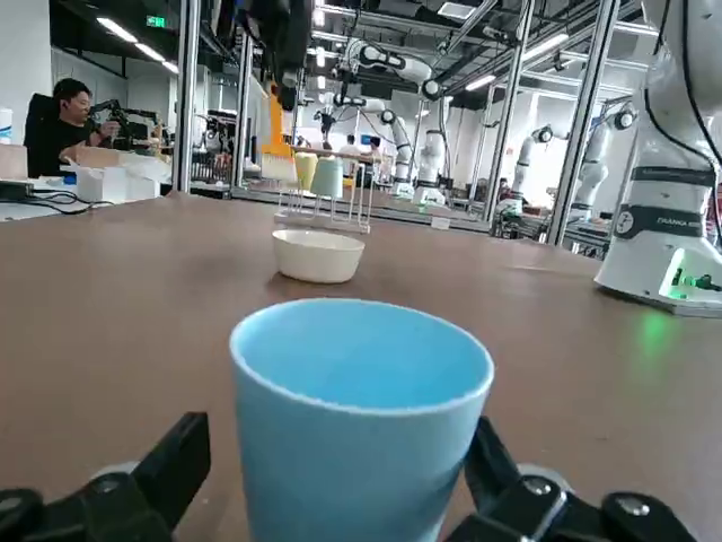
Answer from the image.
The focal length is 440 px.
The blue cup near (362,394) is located 13 mm from the end effector's fingertips.
